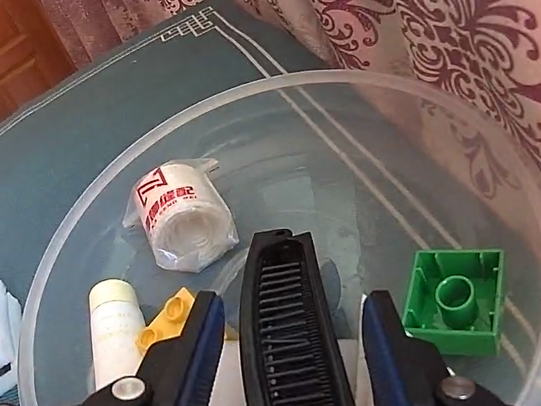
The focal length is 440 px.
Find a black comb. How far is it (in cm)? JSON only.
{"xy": [298, 396], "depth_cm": 10.0}
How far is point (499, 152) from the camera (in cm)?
15.5
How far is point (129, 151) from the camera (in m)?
0.231
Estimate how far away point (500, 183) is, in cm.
16.1
